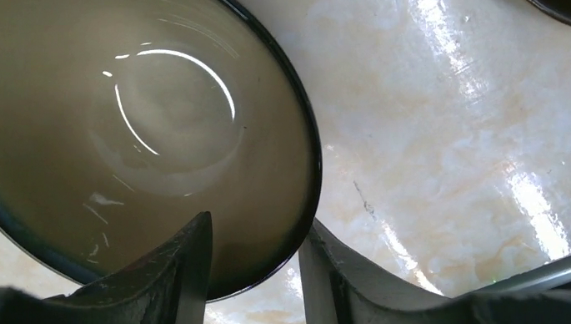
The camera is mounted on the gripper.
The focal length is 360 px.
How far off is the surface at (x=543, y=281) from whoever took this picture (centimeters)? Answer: 20.5 cm
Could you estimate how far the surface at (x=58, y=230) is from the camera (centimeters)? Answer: 13.7 cm
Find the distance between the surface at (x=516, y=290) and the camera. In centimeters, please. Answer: 20.9 cm
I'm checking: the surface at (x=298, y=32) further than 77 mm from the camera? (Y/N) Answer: Y
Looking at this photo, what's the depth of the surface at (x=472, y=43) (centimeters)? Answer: 15.2 cm
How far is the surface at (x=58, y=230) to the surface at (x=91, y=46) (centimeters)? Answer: 7.3 cm
